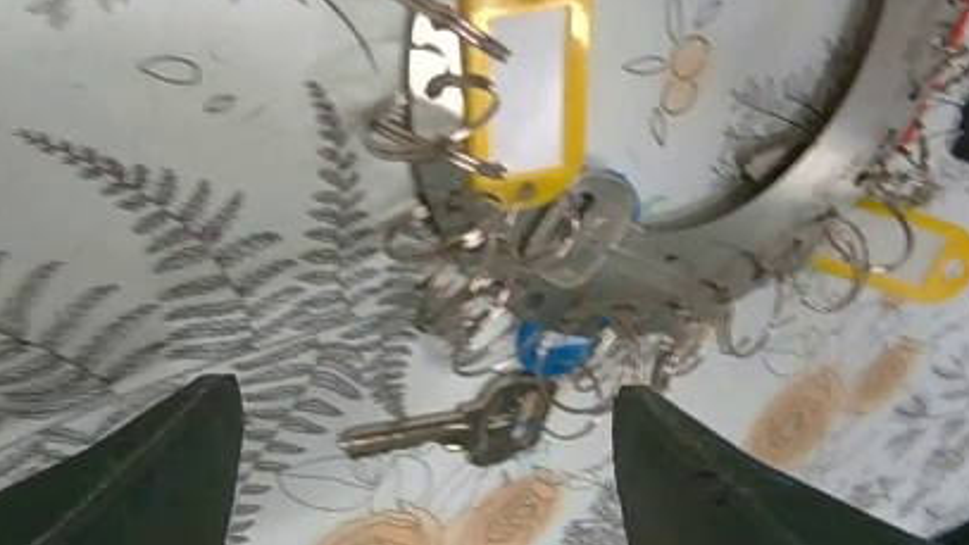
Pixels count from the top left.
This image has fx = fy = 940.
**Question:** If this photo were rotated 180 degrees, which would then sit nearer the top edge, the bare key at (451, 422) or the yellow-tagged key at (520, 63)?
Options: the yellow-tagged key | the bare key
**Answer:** the bare key

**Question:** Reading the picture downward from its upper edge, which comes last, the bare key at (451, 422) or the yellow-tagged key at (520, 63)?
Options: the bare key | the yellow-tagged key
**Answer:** the bare key

